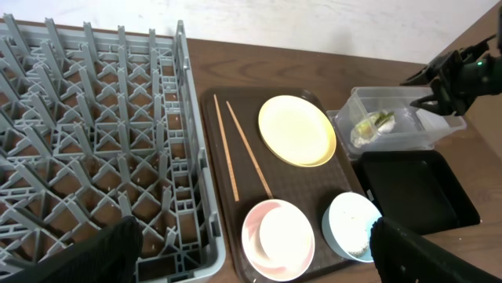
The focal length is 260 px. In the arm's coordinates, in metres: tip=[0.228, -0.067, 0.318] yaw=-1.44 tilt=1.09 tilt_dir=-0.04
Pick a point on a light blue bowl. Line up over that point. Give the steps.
Light blue bowl: pixel (349, 201)
Spot straight below the gripper: below the image
Gap right in the image ≈ 0.295 m
Gap up in the image ≈ 0.159 m
Image right, in the arm's axes = (cos(yaw), sin(yaw)) = (cos(-1.44), sin(-1.44)) = (0.130, -0.991)
Image up, in the arm's axes = (-sin(yaw), cos(yaw)) = (0.991, 0.130)
Move = gap right × image right + gap up × image up = 0.295 × (0.130, -0.991) + 0.159 × (0.991, 0.130) = (0.196, -0.272) m
Target = tip + move = (0.228, -0.067) + (0.196, -0.272) = (0.424, -0.339) m
Distance to move = √(0.196² + (-0.272)²) = 0.335 m
Already lined up (within 0.02 m)? 0.335 ≥ 0.02, so no
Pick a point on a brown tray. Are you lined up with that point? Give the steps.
Brown tray: pixel (307, 187)
Spot straight below the gripper: below the image
Gap right in the image ≈ 0.224 m
Gap up in the image ≈ 0.189 m
Image right, in the arm's axes = (cos(yaw), sin(yaw)) = (cos(-1.44), sin(-1.44)) = (0.130, -0.991)
Image up, in the arm's axes = (-sin(yaw), cos(yaw)) = (0.991, 0.130)
Move = gap right × image right + gap up × image up = 0.224 × (0.130, -0.991) + 0.189 × (0.991, 0.130) = (0.216, -0.197) m
Target = tip + move = (0.228, -0.067) + (0.216, -0.197) = (0.444, -0.264) m
Distance to move = √(0.216² + (-0.197)²) = 0.292 m
Lined up (within 0.02 m)? 0.292 ≥ 0.02, so no
